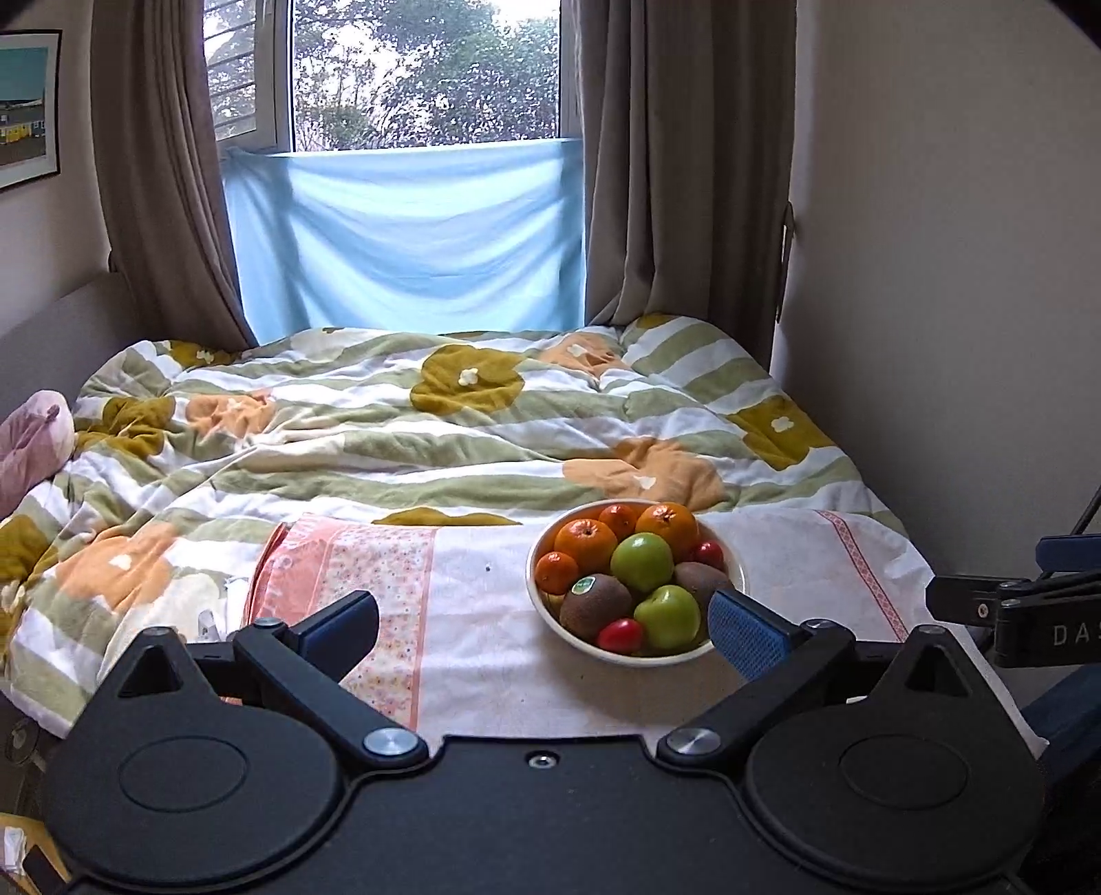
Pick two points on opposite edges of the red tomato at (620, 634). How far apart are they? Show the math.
Actual span ≈ 3.4 cm
Opposite edges: (601, 630), (643, 640)
Span in the image = √((643 − 601)² + (640 − 630)²) = 43 px
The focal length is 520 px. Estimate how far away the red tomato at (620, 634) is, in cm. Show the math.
Depth = focal length × actual span / span in the image = 520 × 3.4 / 43 = 41.1 cm
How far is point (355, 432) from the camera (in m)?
0.98
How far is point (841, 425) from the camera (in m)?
1.20
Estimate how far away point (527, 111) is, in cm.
127.6
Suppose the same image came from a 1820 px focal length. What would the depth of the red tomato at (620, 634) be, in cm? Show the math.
Depth = focal length × actual span / span in the image = 1820 × 3.4 / 43 = 143.9 cm
